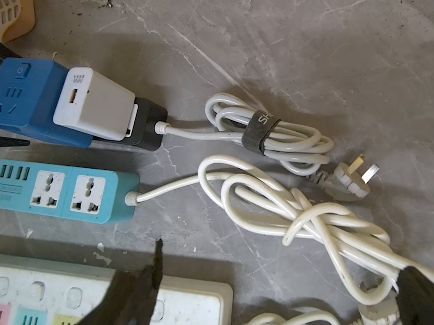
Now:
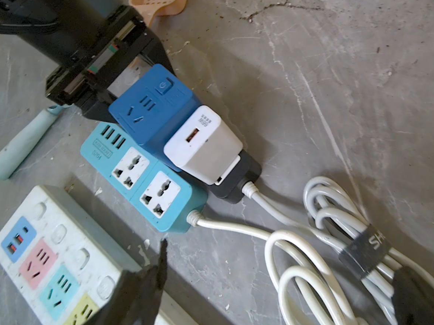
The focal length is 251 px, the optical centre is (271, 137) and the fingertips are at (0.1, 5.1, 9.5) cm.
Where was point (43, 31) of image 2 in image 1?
out of view
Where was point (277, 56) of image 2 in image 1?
[150, 26]
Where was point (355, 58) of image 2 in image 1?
out of view
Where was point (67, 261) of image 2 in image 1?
[23, 302]
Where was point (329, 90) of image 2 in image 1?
[207, 36]
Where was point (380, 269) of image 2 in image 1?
[272, 136]
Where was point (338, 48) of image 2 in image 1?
out of view
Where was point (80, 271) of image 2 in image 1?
[40, 301]
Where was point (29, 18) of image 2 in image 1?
out of view
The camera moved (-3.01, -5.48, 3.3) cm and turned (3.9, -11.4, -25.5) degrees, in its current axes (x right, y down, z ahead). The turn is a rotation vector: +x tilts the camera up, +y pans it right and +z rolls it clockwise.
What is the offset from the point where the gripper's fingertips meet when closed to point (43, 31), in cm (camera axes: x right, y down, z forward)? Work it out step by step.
Same point in image 1: out of view, so can't triangulate
Depth ≈ 18.8 cm
Right of the camera ≈ -17.2 cm
Down from the camera ≈ -7.4 cm
Offset = (right, down, depth) - fingertips = (-17.2, -7.4, 18.8) - (0.1, 5.1, 9.5) = (-17.3, -12.5, 9.3) cm
Would the fingertips close on that exact spot? no
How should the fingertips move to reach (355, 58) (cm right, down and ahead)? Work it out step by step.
Same point in image 1: out of view, so can't triangulate
Depth ≈ 29.4 cm
Right of the camera ≈ 9.8 cm
Down from the camera ≈ -8.6 cm
Offset = (right, down, depth) - fingertips = (9.8, -8.6, 29.4) - (0.1, 5.1, 9.5) = (9.7, -13.7, 19.9) cm
Would the fingertips close on that exact spot? no
